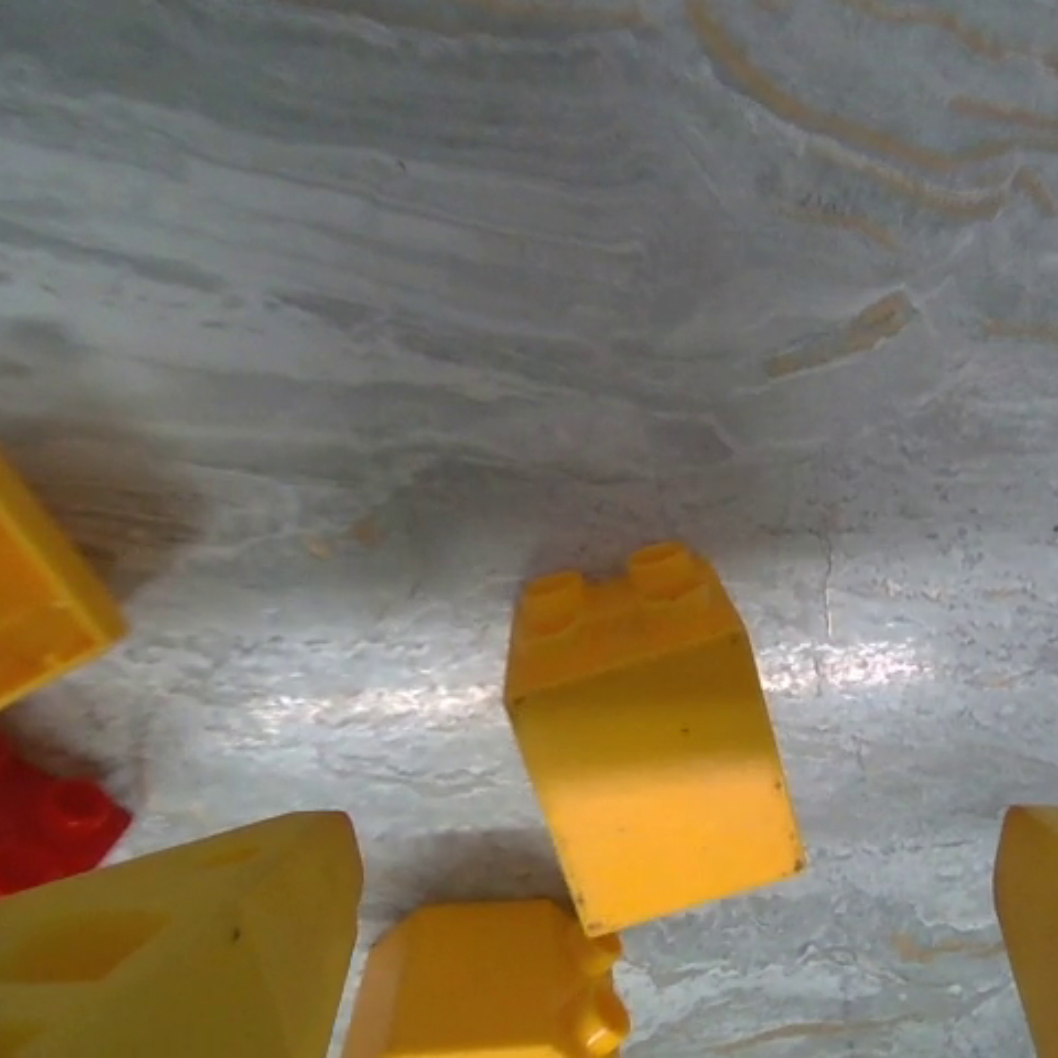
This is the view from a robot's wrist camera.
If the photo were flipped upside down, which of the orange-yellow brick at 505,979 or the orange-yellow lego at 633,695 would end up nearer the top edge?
The orange-yellow brick
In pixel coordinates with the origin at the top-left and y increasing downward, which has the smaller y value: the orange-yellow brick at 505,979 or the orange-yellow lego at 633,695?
The orange-yellow lego
